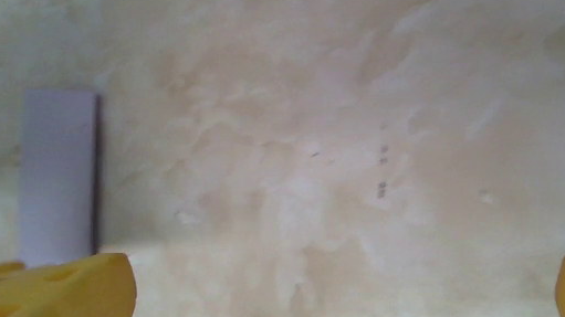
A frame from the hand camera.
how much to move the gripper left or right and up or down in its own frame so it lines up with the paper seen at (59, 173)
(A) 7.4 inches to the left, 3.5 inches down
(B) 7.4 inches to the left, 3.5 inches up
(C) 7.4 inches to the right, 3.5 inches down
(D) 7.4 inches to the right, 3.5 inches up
A
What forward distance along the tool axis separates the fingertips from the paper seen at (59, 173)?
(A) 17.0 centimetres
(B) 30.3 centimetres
A
